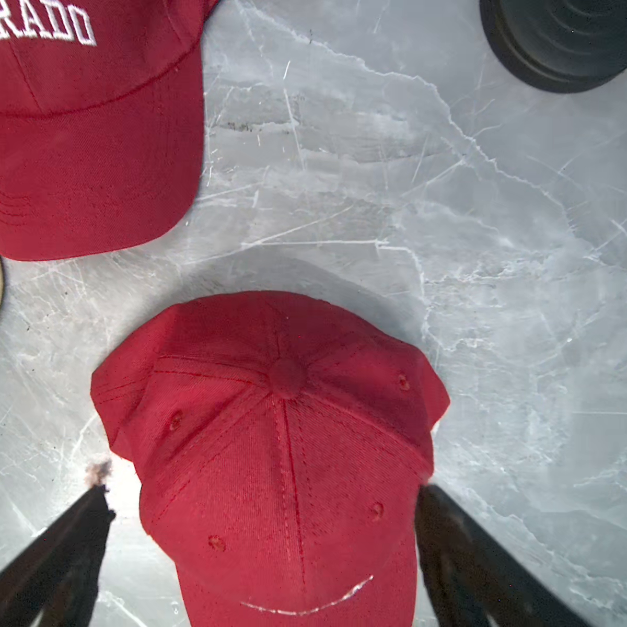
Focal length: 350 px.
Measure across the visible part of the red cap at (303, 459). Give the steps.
Physical span ≈ 15.2 cm
Opposite edges: (128, 459), (432, 459)
Apparent span = 432 − 128 = 304 px
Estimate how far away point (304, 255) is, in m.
0.242
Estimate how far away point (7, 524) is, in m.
0.246
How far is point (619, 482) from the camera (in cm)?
24.3
